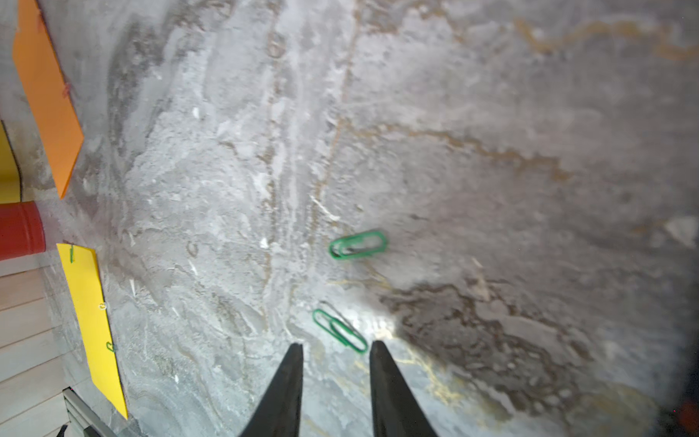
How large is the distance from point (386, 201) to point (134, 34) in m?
0.216

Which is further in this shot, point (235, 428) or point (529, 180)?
point (235, 428)

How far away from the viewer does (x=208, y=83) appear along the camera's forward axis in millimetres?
140

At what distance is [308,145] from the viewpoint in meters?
0.113

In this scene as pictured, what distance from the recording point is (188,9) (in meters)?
0.139

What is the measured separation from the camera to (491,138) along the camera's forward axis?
7.9 centimetres

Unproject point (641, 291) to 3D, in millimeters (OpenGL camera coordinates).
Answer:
(74, -17, -69)

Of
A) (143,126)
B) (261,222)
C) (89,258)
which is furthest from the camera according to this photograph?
(89,258)

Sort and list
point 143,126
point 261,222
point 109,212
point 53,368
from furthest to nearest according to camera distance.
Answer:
point 53,368 → point 109,212 → point 143,126 → point 261,222

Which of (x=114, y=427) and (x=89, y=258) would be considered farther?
(x=114, y=427)

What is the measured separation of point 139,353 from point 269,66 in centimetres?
31.8

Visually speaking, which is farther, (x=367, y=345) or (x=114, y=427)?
(x=114, y=427)

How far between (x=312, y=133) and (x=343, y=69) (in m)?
0.027

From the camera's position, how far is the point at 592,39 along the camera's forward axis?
65 millimetres

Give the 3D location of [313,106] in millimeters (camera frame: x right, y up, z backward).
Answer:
(-15, 45, -108)

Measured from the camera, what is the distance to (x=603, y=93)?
0.215 feet

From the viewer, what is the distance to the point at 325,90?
0.341 feet

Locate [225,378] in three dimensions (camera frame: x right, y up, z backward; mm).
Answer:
(-89, -107, -184)

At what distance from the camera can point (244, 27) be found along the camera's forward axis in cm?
12.0

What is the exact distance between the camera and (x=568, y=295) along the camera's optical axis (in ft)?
0.252

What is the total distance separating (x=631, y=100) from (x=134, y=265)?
0.332 meters

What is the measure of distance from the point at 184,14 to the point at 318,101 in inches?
4.29

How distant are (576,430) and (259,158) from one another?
152mm
